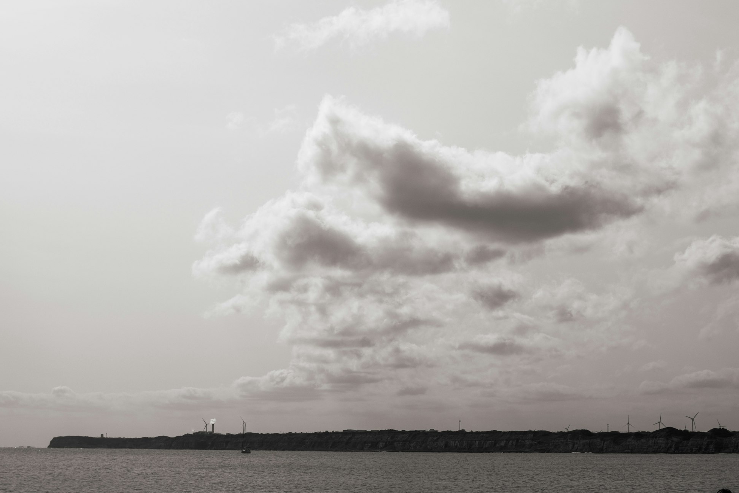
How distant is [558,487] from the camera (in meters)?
73.3

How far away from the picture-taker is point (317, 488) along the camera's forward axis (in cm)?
7298

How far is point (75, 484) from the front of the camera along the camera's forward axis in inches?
3077

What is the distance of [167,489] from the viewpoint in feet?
228
